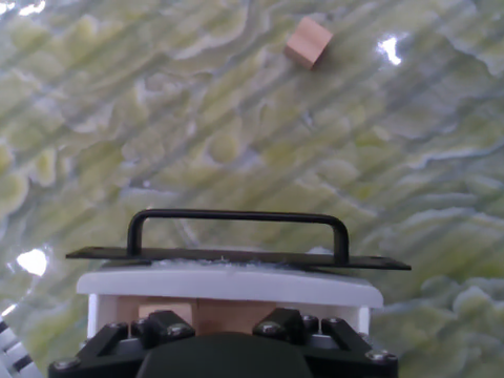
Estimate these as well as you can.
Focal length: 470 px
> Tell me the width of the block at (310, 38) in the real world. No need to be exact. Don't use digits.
three centimetres
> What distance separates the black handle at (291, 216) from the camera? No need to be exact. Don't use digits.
twenty-nine centimetres
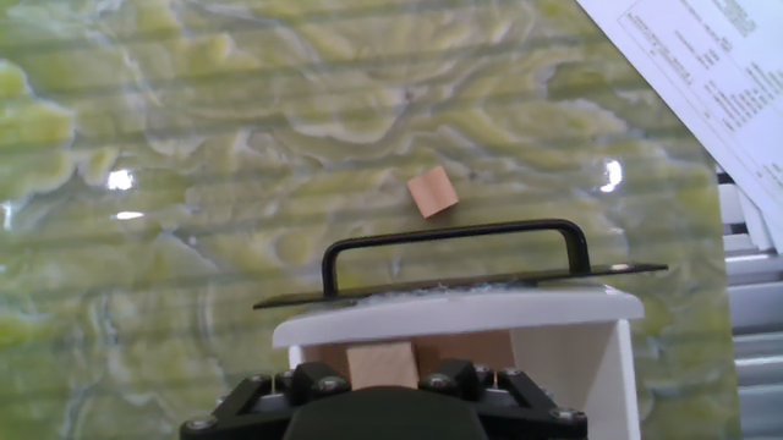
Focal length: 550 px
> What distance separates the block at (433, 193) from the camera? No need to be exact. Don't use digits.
forty-one centimetres
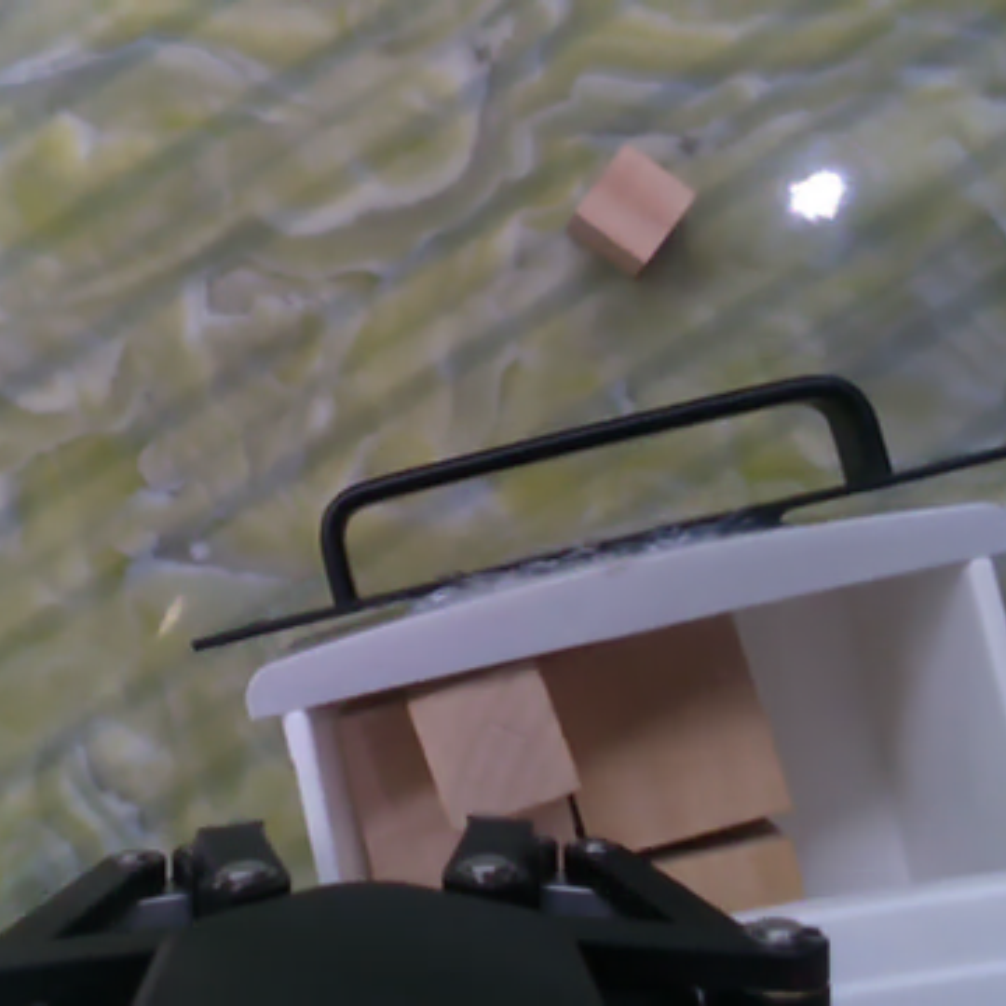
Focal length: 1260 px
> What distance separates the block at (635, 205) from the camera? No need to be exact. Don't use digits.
forty-three centimetres
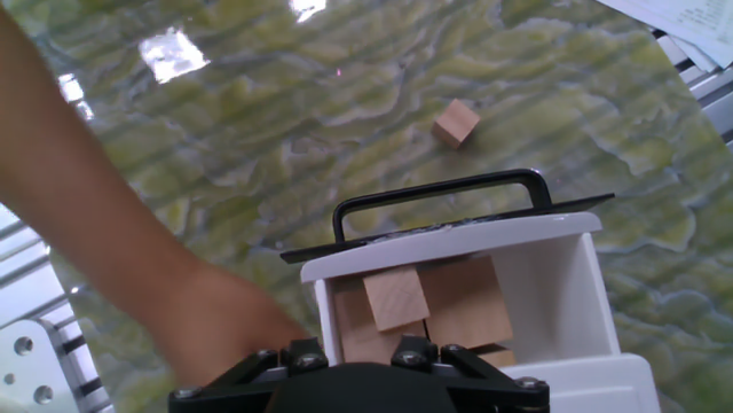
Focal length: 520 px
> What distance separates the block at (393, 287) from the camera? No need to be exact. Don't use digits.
thirty-one centimetres
